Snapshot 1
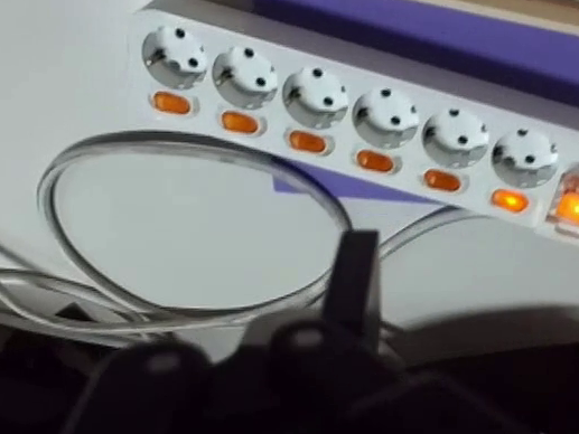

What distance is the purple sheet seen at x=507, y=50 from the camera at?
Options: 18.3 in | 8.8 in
18.3 in
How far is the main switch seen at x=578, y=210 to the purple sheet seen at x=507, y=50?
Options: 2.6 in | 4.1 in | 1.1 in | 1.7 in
4.1 in
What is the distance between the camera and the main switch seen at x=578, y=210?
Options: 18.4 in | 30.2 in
18.4 in
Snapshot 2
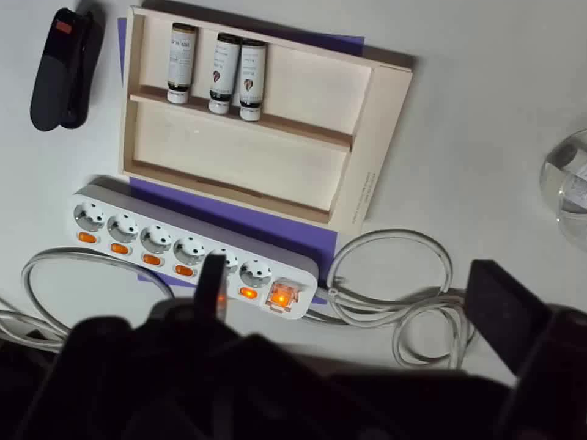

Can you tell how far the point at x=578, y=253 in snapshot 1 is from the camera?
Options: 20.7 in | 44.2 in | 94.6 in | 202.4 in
20.7 in
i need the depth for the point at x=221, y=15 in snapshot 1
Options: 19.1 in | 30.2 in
19.1 in
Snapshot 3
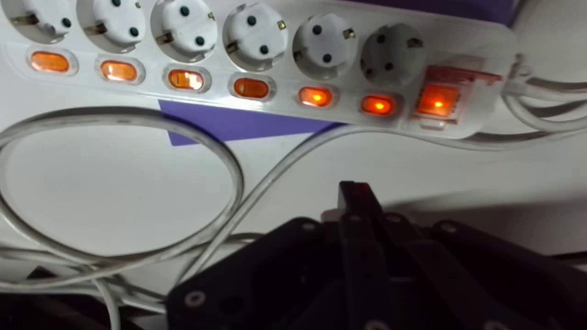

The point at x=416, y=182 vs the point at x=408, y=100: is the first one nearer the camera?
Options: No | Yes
No
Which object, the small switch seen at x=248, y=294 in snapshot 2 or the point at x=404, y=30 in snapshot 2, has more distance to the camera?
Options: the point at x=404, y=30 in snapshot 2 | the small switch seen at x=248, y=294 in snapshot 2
the small switch seen at x=248, y=294 in snapshot 2
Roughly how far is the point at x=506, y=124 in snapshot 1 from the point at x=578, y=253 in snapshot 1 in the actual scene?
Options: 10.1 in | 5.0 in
5.0 in
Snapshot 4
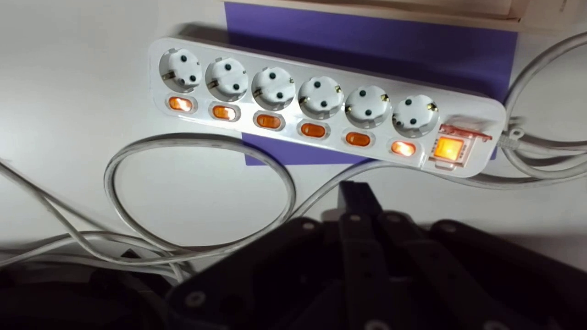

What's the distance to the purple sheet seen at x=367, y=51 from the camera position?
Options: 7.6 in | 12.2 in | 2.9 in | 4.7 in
12.2 in
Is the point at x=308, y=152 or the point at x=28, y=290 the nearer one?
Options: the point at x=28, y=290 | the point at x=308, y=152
the point at x=308, y=152
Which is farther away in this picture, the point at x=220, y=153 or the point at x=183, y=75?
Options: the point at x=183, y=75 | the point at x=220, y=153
the point at x=220, y=153
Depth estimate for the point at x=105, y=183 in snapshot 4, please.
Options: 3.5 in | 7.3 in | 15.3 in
15.3 in
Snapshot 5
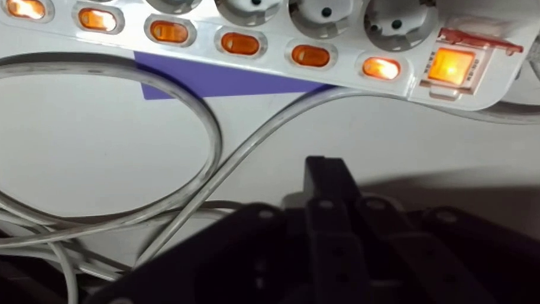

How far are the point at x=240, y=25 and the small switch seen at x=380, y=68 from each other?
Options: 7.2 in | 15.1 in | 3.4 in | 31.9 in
3.4 in
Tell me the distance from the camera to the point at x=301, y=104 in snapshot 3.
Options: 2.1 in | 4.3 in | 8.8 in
8.8 in
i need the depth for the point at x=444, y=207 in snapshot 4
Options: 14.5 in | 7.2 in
14.5 in
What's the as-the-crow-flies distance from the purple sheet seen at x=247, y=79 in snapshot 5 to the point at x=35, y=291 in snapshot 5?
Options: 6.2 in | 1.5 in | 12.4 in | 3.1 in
12.4 in
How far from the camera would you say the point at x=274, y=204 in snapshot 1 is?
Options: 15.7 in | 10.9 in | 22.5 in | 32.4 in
22.5 in
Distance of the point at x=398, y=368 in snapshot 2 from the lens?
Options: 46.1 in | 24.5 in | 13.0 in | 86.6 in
24.5 in
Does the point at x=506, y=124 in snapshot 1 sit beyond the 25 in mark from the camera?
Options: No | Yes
No
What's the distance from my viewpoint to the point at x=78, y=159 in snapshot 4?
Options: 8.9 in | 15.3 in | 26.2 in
15.3 in
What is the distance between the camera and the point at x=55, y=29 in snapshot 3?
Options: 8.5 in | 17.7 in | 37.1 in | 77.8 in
8.5 in
